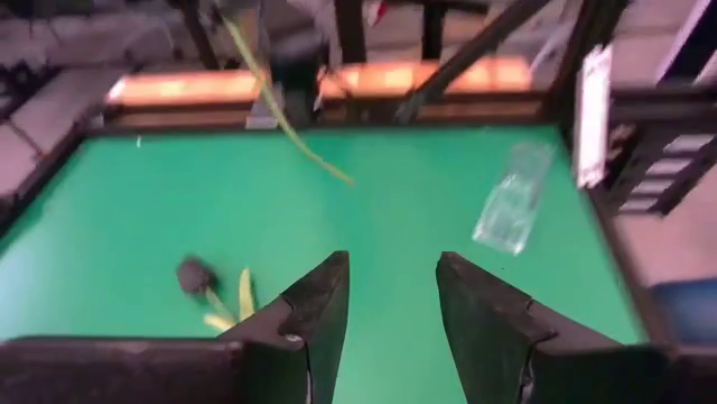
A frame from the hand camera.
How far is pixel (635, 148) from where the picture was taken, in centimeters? 51.9 cm
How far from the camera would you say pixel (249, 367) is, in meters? 0.039 m
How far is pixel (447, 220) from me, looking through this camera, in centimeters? 42.6 cm
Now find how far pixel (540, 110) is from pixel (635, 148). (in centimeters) 14.7 cm
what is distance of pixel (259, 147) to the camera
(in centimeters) 54.0 cm
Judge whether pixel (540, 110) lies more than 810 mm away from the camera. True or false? false
